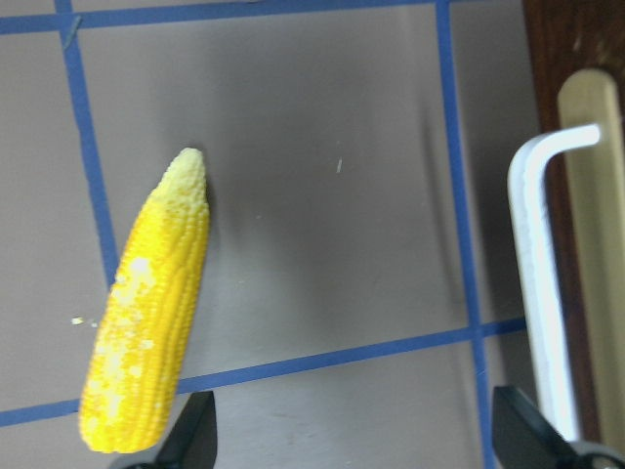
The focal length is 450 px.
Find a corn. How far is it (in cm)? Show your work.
Location: (151, 322)
Edges: (110, 291), (194, 312)
Apparent size = √((194 − 110)² + (312 − 291)²) = 87 px
Actual size ≈ 4.8 cm
Distance = focal length × actual size ÷ apparent size = 450 × 4.8 ÷ 87 = 24.8 cm
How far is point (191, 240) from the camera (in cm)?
26.2
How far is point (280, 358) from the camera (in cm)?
31.5
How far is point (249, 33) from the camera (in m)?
0.29
